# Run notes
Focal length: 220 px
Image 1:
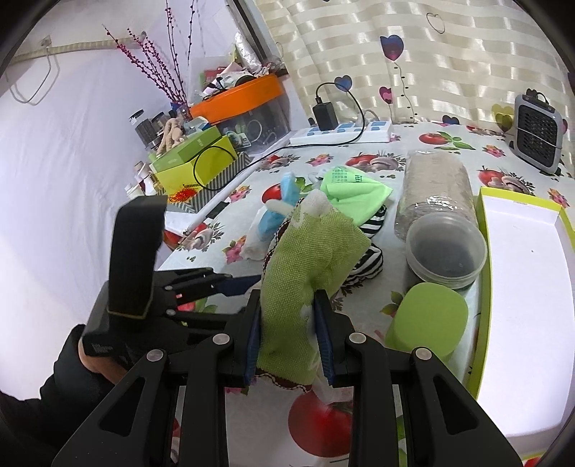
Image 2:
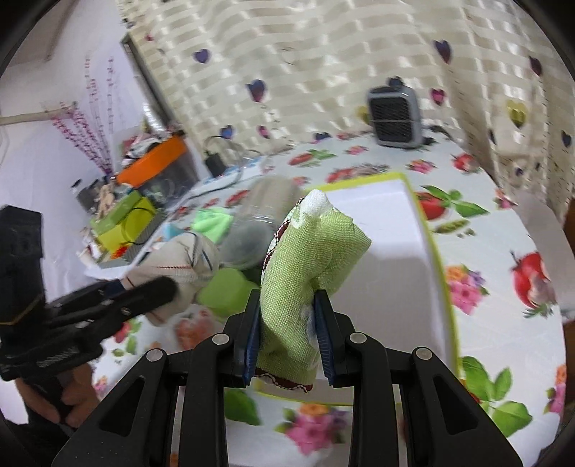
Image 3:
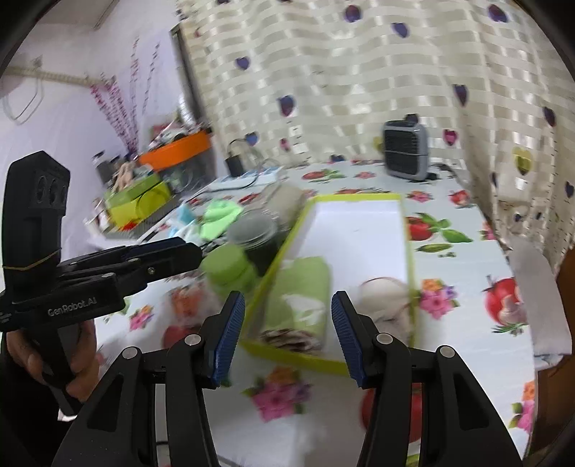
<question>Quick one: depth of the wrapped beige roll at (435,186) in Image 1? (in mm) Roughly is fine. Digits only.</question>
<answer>170</answer>
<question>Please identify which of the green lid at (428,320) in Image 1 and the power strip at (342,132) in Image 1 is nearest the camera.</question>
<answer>green lid</answer>
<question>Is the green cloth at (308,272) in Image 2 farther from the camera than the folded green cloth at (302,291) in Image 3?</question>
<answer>No.</answer>
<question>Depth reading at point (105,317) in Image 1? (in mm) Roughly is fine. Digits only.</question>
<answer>95</answer>
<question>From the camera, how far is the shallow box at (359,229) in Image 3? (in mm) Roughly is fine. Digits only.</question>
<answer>322</answer>
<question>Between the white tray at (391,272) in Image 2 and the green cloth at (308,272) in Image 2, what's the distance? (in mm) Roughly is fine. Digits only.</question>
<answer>142</answer>
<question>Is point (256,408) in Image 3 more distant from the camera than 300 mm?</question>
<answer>No.</answer>
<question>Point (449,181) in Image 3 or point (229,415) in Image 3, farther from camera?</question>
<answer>point (449,181) in Image 3</answer>
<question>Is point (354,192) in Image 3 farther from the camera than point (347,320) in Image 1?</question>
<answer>Yes.</answer>
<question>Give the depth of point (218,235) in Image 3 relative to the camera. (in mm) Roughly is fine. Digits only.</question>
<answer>375</answer>
